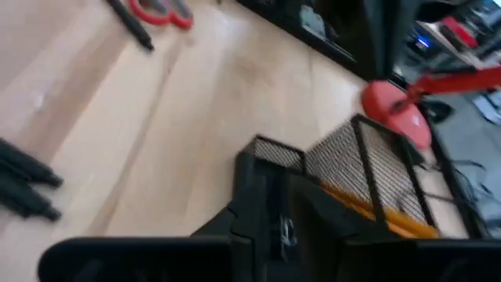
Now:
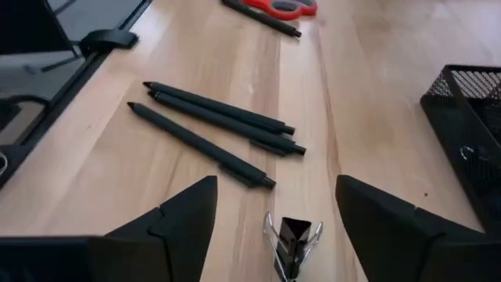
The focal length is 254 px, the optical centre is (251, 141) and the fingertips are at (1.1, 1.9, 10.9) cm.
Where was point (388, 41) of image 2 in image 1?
[245, 94]
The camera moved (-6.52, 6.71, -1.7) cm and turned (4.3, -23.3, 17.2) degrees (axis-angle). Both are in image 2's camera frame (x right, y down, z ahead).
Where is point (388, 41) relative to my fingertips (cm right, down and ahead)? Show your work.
Match in image 1: (245, 94)
Lens distortion: small
Without the rotation = (245, 94) rotated by (-4.3, 23.3, -17.2) degrees = (339, 99)
Parallax in y = 99 − 41 = 58 px
Pixels from centre = 99 − 141 = -42 px
Depth = (focal length × move down − pixels from centre × move ahead) / parallax = (254 × 6.71 − (-42) × (-1.7)) / 58 = (1704.34 − 71.4) / 58 = 1632.94 / 58 = 28.2 cm
Right of the camera = (x − centre x) × depth / focal length = (388 − 251) × 28.2 / 254 = 15.2 cm
Down from the camera = (y − centre y) × depth / focal length = (41 − 141) × 28.2 / 254 = -11.1 cm
From the fingertips = (right, down, depth) − fingertips = (15.2, -11.1, 28.2) − (1.1, 1.9, 10.9) = (14.1, -13.0, 17.3) cm
Is that point where the fingertips would close? no
